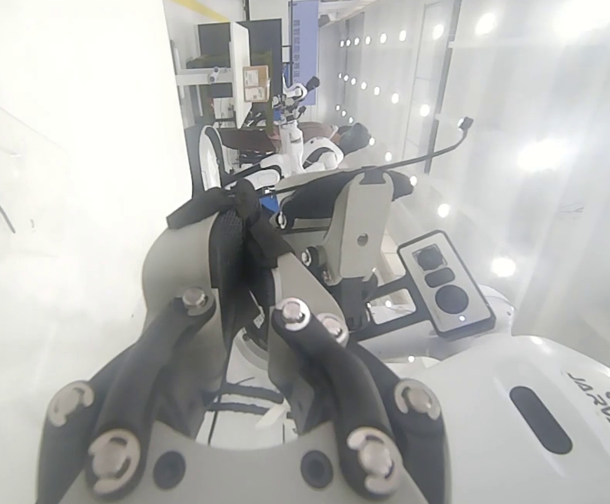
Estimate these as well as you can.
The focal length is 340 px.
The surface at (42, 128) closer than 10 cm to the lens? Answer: no
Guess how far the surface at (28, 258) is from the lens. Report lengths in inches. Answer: 10.5 in
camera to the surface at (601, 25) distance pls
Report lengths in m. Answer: 3.741 m
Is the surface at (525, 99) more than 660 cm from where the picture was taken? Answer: no
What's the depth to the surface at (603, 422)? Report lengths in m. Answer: 0.381 m
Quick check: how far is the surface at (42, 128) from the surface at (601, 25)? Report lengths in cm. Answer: 513.4 cm
